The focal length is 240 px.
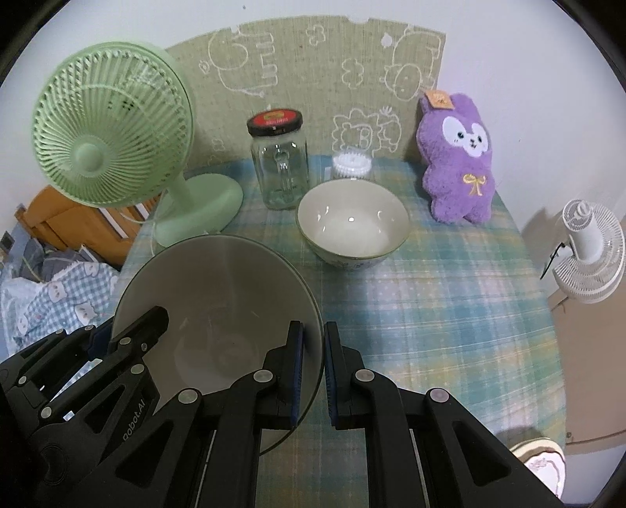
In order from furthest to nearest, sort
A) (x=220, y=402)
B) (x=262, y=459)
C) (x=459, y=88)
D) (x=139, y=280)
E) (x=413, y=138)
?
1. (x=413, y=138)
2. (x=459, y=88)
3. (x=262, y=459)
4. (x=139, y=280)
5. (x=220, y=402)

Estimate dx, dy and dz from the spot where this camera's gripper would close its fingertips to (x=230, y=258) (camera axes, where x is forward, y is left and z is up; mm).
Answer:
(8, 49, 42)

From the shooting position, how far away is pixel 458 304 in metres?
0.26

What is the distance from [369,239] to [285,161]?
142 mm

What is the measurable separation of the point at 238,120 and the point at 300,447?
0.48 m

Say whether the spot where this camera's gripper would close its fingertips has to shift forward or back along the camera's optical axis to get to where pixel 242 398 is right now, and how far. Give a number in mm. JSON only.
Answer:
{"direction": "back", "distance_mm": 65}

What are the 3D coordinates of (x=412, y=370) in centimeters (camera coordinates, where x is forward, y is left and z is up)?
(22.2, -10.6, -10.8)

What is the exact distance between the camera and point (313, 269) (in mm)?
297

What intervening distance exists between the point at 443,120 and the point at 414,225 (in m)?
0.17

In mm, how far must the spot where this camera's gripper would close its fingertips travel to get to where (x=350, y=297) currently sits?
151

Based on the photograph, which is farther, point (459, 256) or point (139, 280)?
point (459, 256)

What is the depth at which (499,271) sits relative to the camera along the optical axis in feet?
0.91

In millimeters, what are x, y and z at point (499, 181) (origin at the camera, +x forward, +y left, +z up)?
(405, -433, 200)

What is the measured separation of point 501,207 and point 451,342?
313 mm

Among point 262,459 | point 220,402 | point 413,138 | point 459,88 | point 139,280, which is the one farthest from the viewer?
point 413,138

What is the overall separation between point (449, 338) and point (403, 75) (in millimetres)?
386

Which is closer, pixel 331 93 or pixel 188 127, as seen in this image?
pixel 188 127

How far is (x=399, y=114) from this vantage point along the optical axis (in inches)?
13.00

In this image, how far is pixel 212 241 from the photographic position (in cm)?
13.2

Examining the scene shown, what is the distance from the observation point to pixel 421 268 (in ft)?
0.95

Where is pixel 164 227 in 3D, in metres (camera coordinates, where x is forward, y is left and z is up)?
(0.334, 0.236, 0.065)

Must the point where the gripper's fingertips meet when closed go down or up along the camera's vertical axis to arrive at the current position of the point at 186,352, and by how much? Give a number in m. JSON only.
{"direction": "down", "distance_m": 0.021}

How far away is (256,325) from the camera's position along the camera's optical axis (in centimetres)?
15.0

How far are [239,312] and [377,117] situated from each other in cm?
37.8

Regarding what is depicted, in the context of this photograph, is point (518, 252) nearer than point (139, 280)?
No

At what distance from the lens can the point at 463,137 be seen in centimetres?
26.0

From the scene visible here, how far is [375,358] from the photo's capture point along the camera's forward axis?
9.18 inches
